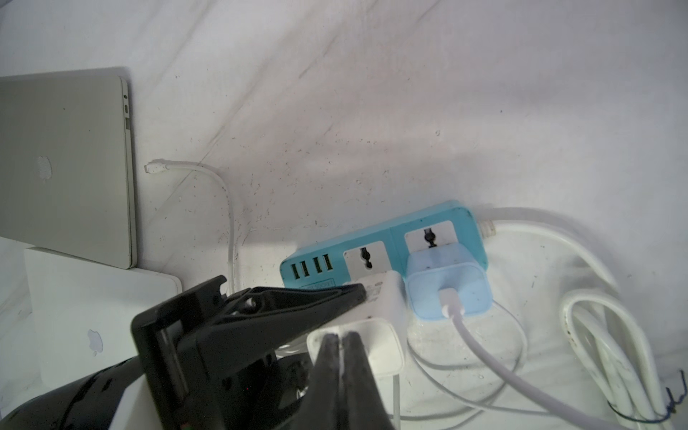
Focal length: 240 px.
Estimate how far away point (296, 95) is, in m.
0.221
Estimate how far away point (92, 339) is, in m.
0.339
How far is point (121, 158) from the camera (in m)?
0.282
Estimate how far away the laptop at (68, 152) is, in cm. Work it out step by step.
True size ≈ 21.4 cm
Edge pixels: (68, 77), (68, 253)
Size in the image = 253 - 77 = 176 px
Distance = focal length × true size / size in the image = 240 × 21.4 / 176 = 29.2 cm
